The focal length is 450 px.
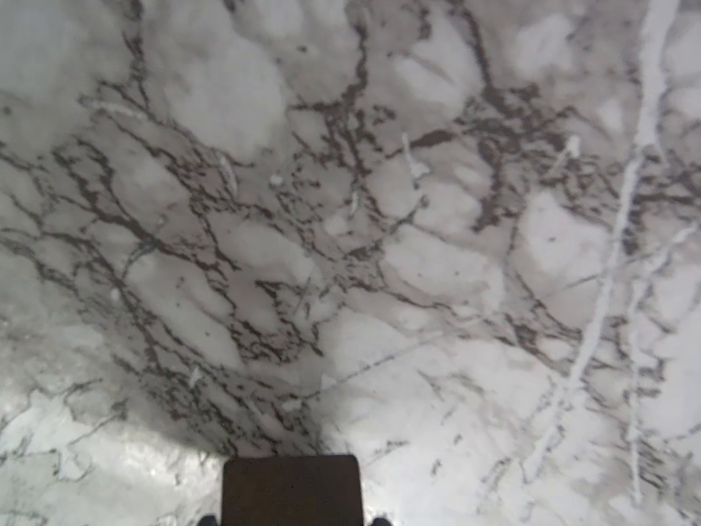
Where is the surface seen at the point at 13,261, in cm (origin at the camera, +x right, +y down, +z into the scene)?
(-7.0, 0.0, 8.5)

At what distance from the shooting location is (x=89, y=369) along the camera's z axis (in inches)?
3.69

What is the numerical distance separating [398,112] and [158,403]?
82mm

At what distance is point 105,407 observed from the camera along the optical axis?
0.10 metres

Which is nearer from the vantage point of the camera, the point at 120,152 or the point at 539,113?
the point at 120,152

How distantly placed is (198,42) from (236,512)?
88 millimetres

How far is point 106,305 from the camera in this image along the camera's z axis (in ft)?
0.30

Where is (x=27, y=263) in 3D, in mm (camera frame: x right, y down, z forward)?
(-67, 0, 86)

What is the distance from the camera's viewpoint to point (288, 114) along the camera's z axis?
0.10 meters

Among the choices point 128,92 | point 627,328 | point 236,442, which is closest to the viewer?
point 128,92

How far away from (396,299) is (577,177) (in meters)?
0.05

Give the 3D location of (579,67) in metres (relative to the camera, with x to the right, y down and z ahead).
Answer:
(0.050, -0.040, 0.110)

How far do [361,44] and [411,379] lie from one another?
74 millimetres

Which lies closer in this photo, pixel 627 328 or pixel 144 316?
pixel 144 316

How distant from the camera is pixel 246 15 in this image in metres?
0.09

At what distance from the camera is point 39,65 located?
0.262 feet

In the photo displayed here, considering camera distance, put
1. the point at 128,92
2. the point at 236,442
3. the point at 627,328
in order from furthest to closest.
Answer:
the point at 627,328 > the point at 236,442 > the point at 128,92

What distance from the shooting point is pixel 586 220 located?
0.393 ft

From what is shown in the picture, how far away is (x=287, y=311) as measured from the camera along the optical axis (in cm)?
10.4

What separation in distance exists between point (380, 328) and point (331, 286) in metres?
0.02

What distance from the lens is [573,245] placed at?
12.0 centimetres

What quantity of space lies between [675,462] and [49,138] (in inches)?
7.28

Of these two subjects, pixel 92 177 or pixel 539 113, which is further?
pixel 539 113
